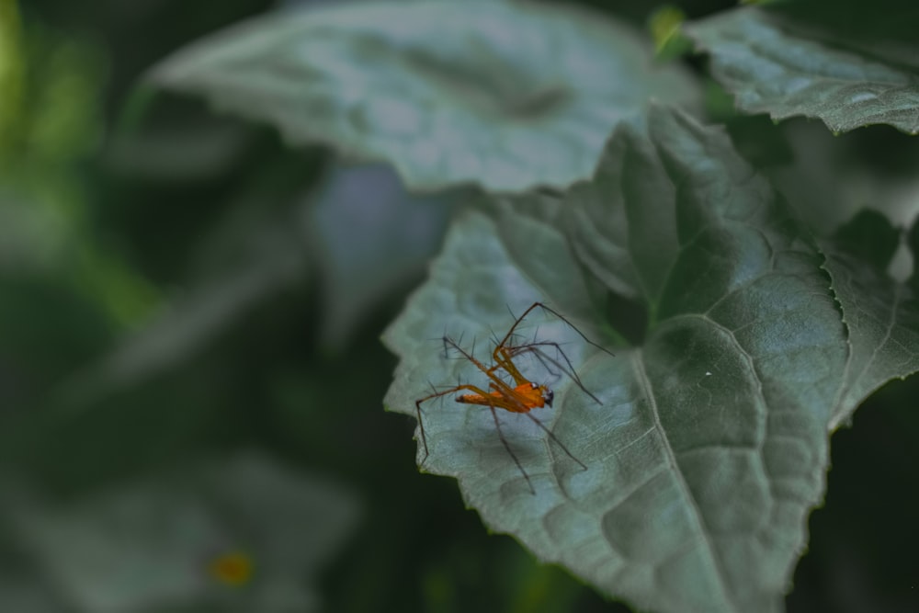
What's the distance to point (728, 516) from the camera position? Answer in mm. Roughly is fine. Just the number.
107
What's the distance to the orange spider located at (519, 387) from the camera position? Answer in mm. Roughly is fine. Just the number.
135
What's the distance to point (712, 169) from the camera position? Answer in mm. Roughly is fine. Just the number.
133
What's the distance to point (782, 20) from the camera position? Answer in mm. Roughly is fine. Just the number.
146
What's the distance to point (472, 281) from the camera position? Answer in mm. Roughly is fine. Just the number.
139
